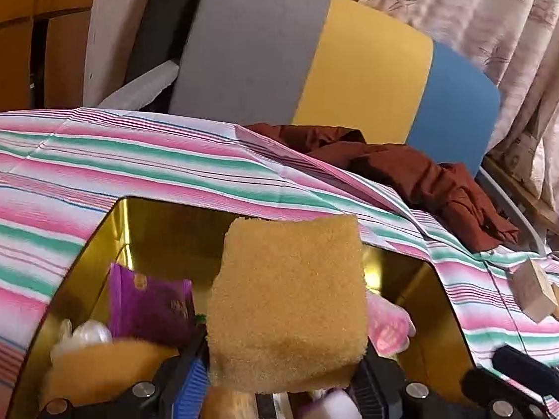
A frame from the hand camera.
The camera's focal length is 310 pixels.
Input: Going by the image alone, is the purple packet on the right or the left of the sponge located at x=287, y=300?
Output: left
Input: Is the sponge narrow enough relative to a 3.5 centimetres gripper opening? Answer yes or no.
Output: no
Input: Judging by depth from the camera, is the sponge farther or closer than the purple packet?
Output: closer
